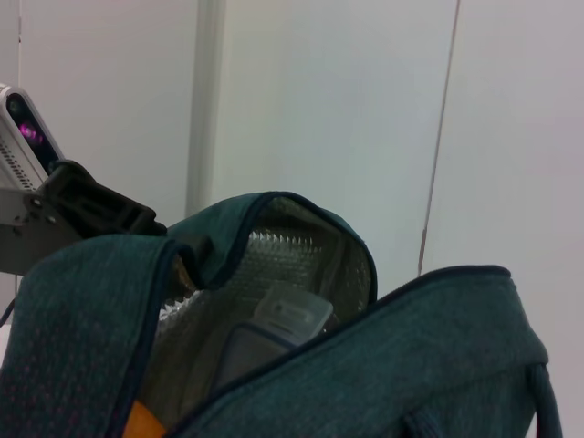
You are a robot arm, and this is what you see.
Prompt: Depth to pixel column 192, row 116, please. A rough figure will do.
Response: 126 centimeters, roughly.

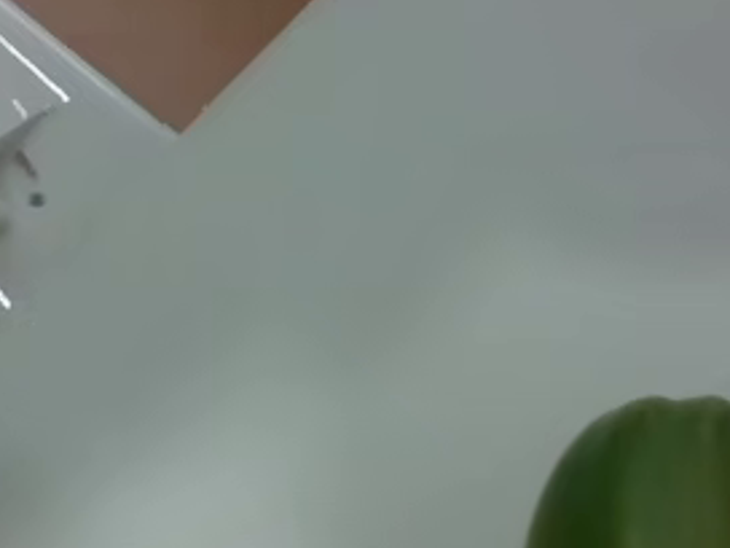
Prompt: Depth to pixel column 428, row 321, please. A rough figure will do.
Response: 24 centimeters, roughly.

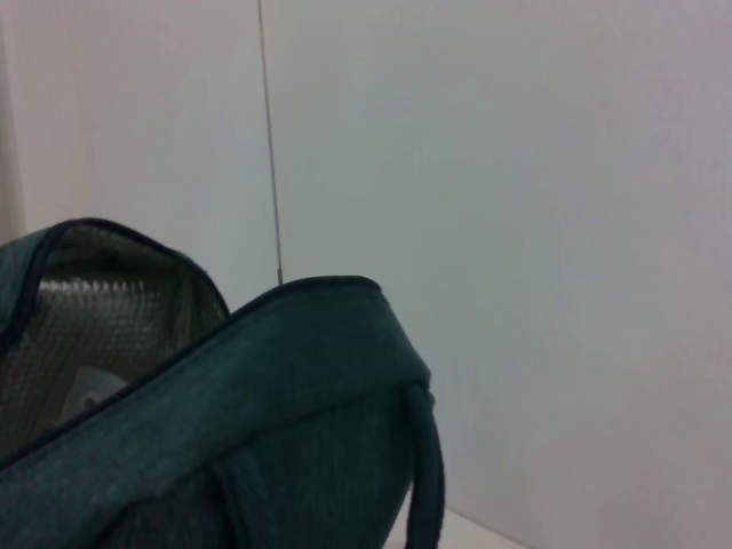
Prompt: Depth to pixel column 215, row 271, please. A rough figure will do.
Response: 64 centimeters, roughly.

